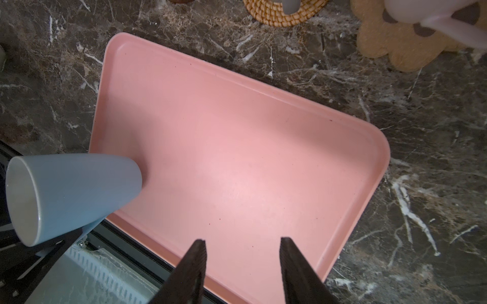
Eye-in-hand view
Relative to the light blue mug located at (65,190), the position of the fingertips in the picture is lower.
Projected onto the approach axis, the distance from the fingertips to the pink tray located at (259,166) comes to 12.1 cm.
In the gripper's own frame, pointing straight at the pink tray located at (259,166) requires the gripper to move down.
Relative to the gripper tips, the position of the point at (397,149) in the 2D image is higher.
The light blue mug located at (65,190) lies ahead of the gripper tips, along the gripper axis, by 7.7 cm.
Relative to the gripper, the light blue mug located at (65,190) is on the left.
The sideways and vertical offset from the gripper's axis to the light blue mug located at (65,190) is 17.9 cm left and 2.3 cm down.
